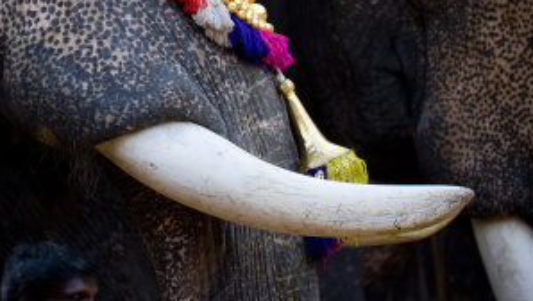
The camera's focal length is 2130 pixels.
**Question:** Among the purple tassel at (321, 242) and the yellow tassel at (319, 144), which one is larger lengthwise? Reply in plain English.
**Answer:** The bigger of the two, the purple tassel at (321, 242) or the yellow tassel at (319, 144), is the yellow tassel.

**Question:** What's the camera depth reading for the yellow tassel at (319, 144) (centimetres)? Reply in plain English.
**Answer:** Measured from the camera, the yellow tassel at (319, 144) is 346 centimetres away.

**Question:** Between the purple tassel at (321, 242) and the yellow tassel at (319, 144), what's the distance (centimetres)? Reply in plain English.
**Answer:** The estimated distance from the yellow tassel at (319, 144) to the purple tassel at (321, 242) is 16 centimetres.

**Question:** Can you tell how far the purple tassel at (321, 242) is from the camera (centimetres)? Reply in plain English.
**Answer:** The distance from the camera to the purple tassel at (321, 242) is 346 centimetres.

